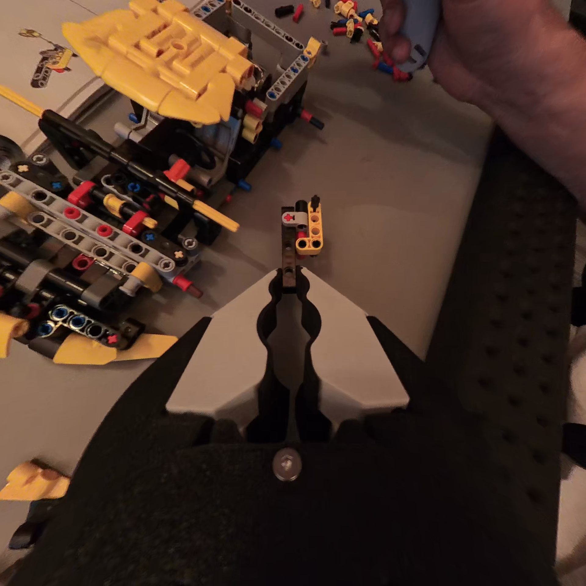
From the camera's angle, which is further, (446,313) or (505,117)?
(505,117)

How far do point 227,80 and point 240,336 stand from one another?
11.5cm

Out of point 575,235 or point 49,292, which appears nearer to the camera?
point 49,292

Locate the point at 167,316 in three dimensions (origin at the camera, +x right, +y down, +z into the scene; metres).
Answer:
(-0.071, 0.013, 0.138)

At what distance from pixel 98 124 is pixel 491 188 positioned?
312 mm

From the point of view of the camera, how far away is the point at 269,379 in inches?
2.85

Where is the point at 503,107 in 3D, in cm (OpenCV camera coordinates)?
(17.4, -15.3, 20.3)

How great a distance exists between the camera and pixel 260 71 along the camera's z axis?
6.55 inches

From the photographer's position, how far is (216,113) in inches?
4.14

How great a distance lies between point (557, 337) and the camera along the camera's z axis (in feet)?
0.585

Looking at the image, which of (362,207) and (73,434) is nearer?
(73,434)

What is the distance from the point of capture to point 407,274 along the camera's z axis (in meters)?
0.188

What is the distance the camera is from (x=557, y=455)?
15.0 centimetres

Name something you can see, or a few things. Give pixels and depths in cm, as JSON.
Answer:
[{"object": "bench", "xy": [396, 190], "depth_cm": 21.1}, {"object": "small black-and-yellow sub-assembly", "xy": [301, 231], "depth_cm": 14.9}, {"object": "chassis", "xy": [127, 190], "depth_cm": 11.7}]

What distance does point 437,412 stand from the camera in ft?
0.207

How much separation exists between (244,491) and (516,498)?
177 millimetres

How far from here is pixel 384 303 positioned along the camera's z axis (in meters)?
0.176

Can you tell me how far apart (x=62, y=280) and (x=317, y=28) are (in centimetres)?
32.2
